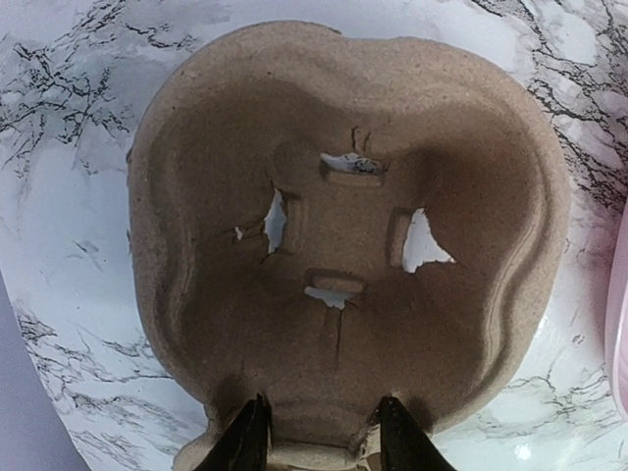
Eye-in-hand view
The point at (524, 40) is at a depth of 88 millimetres.
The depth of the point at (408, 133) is 74 millimetres.
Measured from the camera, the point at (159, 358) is 77 millimetres away.
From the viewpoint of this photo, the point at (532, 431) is 134 millimetres away.
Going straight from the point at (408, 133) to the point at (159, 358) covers 85 millimetres.
